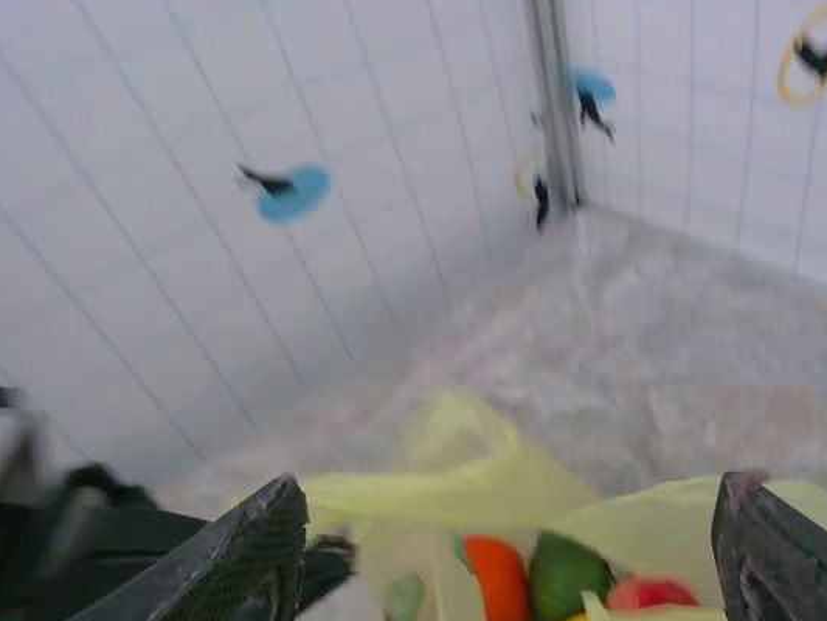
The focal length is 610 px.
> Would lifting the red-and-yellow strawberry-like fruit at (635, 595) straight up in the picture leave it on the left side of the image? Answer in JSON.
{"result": "no"}
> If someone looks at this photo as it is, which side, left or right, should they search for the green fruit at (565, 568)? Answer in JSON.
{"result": "right"}
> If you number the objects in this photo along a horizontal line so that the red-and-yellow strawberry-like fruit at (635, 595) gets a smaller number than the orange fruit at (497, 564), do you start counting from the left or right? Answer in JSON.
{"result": "right"}
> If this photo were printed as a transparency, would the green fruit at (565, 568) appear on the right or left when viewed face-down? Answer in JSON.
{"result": "left"}
